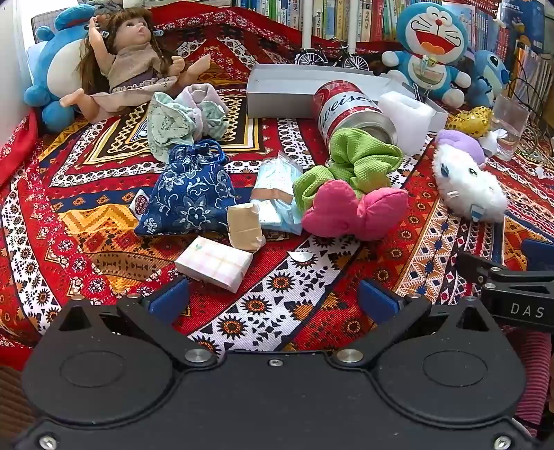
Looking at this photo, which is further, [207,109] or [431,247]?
[207,109]

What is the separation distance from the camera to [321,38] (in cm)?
49.9

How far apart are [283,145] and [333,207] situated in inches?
5.55

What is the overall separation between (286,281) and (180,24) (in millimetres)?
537

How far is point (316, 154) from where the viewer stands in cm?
26.1

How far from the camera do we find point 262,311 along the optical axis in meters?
0.142

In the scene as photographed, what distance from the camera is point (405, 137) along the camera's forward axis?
0.839 ft

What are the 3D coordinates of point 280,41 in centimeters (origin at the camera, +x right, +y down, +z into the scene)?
(1.3, -40.4, 49.1)

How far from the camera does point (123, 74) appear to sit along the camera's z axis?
32.4cm

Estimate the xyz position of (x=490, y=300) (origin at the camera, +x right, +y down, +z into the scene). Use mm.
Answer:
(117, 45, 98)

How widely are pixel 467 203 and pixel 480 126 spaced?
0.220m

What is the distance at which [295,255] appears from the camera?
0.169m

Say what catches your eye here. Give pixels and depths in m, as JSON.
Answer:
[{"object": "pink heart cushion", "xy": [353, 209], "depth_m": 0.153}, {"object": "pink-checked tissue pack", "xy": [214, 264], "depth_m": 0.153}, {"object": "blue floral pouch", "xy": [190, 194], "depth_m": 0.171}, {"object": "doll", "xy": [135, 59], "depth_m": 0.326}, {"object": "green scrunchie", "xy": [357, 163], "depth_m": 0.178}]

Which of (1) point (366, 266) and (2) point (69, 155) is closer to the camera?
(1) point (366, 266)

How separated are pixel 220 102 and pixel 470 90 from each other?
25.13 inches

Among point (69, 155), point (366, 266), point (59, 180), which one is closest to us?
point (366, 266)

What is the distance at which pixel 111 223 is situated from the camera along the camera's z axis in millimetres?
185

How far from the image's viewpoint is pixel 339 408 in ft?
0.134
